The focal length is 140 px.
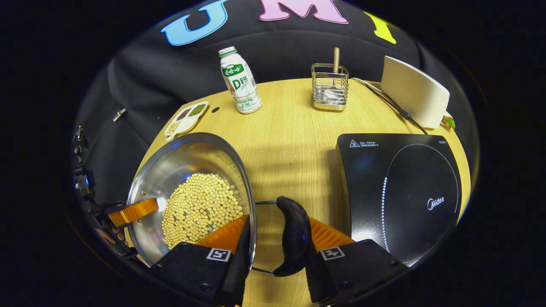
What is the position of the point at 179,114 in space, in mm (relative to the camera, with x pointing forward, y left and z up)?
(412, 361, 186)

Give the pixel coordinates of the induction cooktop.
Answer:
(401,192)

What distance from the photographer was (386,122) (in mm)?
226

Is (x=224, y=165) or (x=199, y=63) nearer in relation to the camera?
(x=224, y=165)

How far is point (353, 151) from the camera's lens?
0.497 feet

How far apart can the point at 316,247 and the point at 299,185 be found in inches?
4.83

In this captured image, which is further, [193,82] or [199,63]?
[193,82]

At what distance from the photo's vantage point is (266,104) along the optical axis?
1.114 feet

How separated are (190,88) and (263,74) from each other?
0.366 meters

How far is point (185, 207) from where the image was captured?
0.607 ft

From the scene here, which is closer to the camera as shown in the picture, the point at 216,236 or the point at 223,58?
the point at 216,236

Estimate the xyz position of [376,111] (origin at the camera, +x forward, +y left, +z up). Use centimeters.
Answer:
(25.3, -26.2, 13.2)

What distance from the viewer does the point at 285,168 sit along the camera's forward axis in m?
0.214

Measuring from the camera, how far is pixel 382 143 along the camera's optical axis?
145 millimetres

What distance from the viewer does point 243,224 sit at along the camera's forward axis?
111 millimetres

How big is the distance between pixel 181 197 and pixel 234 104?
1.056ft

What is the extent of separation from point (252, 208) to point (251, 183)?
10.4cm

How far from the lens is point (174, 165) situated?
0.675ft
